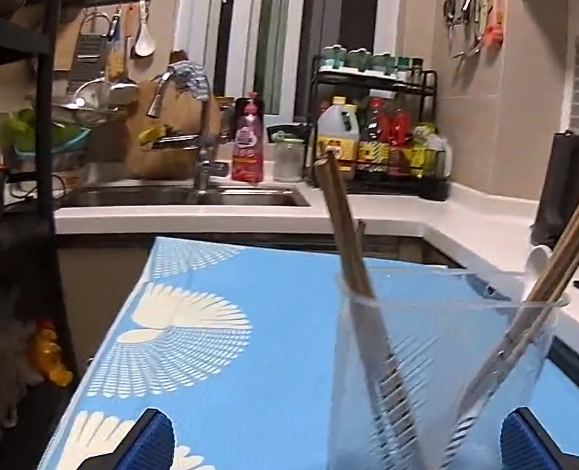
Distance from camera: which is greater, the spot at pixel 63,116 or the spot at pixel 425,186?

spot at pixel 425,186

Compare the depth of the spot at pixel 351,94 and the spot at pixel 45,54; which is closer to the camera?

spot at pixel 45,54

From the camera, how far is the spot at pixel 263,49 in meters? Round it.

1.4

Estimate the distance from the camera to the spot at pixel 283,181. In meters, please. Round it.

1.4

